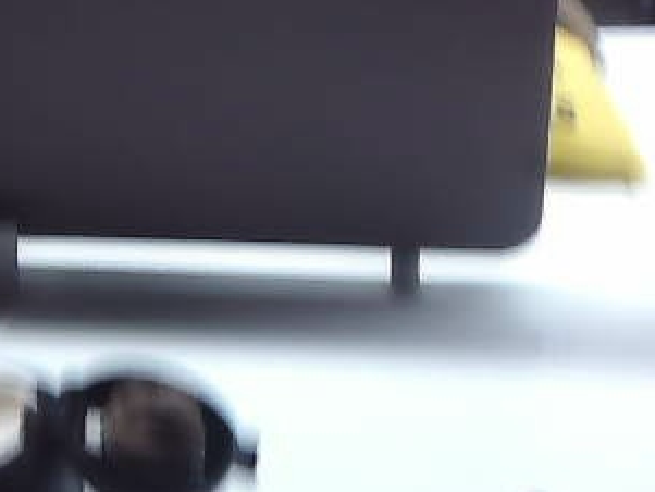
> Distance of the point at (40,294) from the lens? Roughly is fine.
79 cm
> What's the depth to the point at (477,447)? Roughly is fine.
64 cm
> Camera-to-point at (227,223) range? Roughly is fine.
79 cm
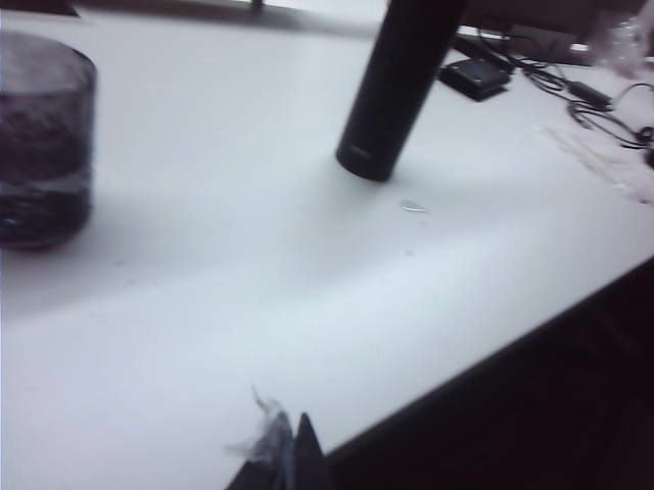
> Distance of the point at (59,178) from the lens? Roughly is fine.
25 cm
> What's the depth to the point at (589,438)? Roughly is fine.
118 cm
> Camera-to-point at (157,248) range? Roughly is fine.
30 cm
